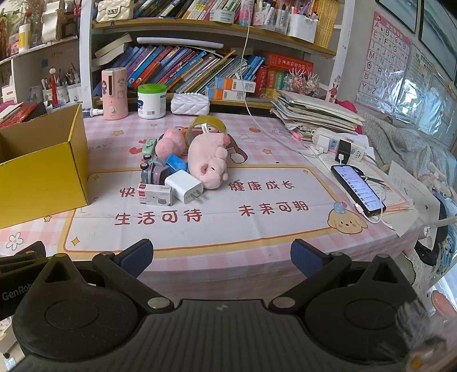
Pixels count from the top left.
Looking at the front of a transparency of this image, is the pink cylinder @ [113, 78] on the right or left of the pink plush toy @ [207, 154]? Left
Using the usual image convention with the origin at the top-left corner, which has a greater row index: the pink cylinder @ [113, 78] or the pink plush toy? The pink plush toy
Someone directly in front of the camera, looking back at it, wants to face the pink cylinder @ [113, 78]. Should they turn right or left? Right
